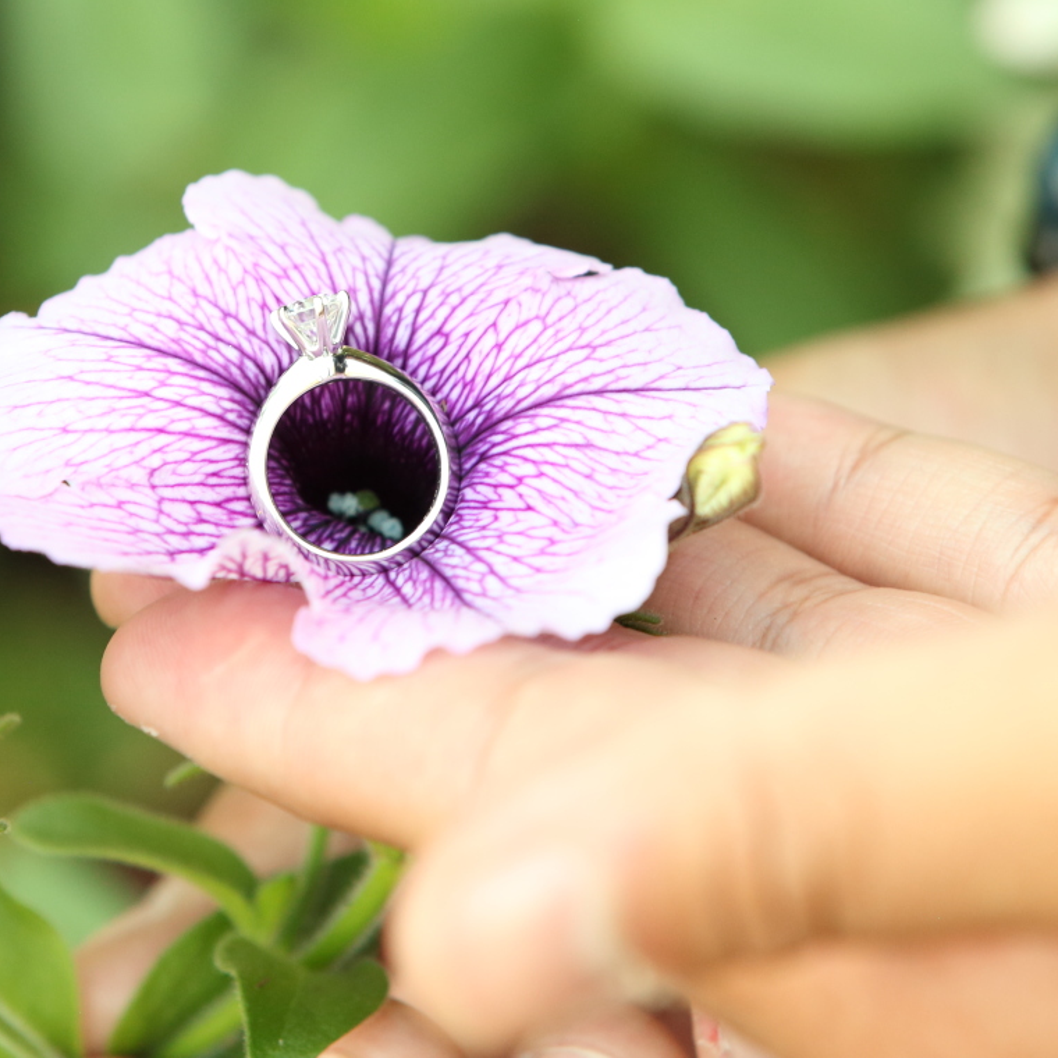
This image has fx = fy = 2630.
- i need the depth for the purple petunia flower at (x=355, y=455)
[centimeters] No need to be exact.
- about 25 cm
